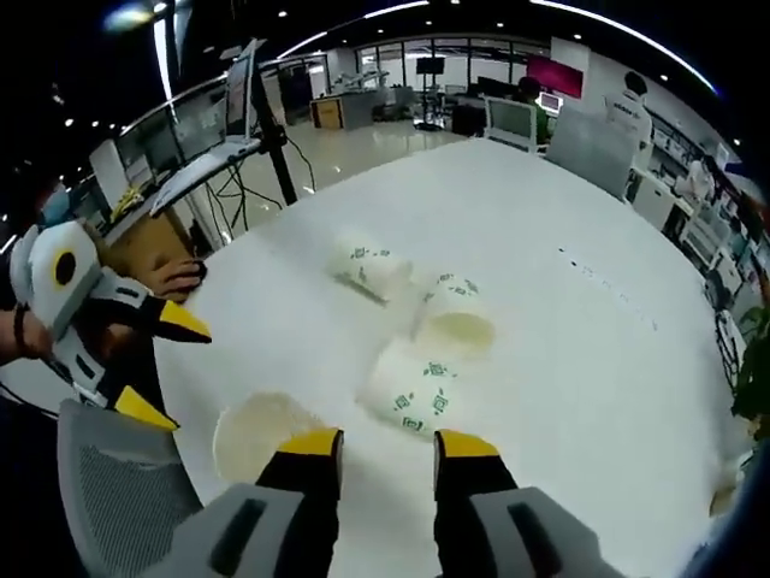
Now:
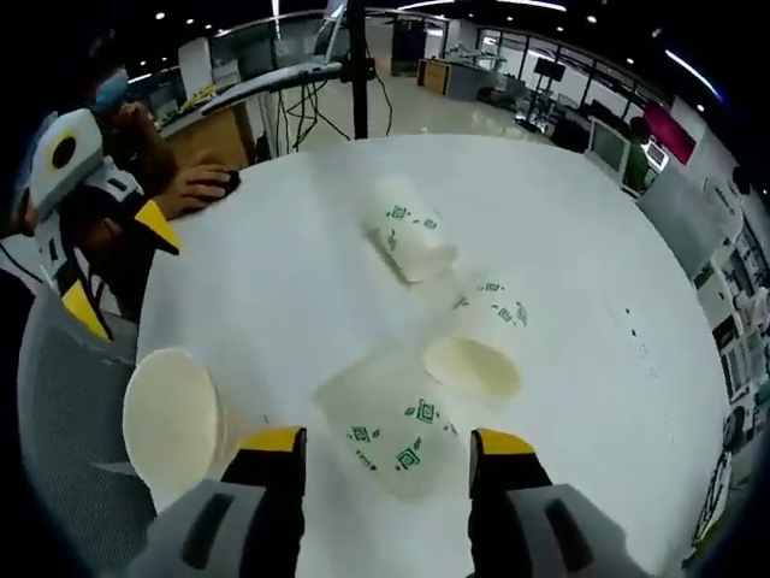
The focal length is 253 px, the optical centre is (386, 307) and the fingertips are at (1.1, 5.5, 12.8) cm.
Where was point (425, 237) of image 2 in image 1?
[385, 264]
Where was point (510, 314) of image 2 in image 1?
[463, 289]
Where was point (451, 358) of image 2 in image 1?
[436, 339]
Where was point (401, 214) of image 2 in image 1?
[361, 254]
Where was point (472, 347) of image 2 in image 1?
[447, 319]
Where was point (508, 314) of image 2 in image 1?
[462, 290]
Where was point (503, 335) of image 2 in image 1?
[465, 304]
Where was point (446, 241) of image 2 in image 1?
[402, 259]
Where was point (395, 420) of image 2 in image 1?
[419, 382]
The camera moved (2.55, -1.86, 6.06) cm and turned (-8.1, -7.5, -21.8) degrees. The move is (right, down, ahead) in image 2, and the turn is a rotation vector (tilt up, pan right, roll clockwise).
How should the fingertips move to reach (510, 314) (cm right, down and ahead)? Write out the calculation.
In image 1: (463, 289)
Lens distortion: small
With the camera's turn undone = (463, 289) rotated by (8.1, 7.5, 21.8) degrees = (510, 290)
Parallax in y = 290 - 314 = -24 px
Pixels from centre = 290 - 307 = -17 px
Depth = (focal length × move down - pixels from centre × move ahead) / parallax = (253 × (-1.86) - (-17) × 6.06) / (-24) = (-470.58 - (-103.02)) / (-24) = -367.56 / (-24) = 15.3 cm
Right of the camera ≈ 8.2 cm
Down from the camera ≈ 0.5 cm
From the fingertips = (right, down, depth) - fingertips = (8.2, 0.5, 15.3) - (1.1, 5.5, 12.8) = (7.1, -5.0, 2.5) cm
Is that point where the fingertips would close? no
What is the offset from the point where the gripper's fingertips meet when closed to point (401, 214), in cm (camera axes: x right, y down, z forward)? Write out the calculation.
In image 1: (361, 254)
Lens distortion: small
With the camera's turn undone = (361, 254) rotated by (8.1, 7.5, 21.8) degrees = (422, 217)
Parallax in x = 422 - 401 = 21 px
Pixels from centre = 422 - 386 = 36 px
Depth = (focal length × move right - pixels from centre × move ahead) / parallax = (253 × 2.55 - 36 × 6.06) / 21 = (645.15 - 218.16) / 21 = 426.99 / 21 = 20.3 cm
Right of the camera ≈ 1.2 cm
Down from the camera ≈ -7.8 cm
From the fingertips = (right, down, depth) - fingertips = (1.2, -7.8, 20.3) - (1.1, 5.5, 12.8) = (0.1, -13.3, 7.5) cm
Is that point where the fingertips would close? no
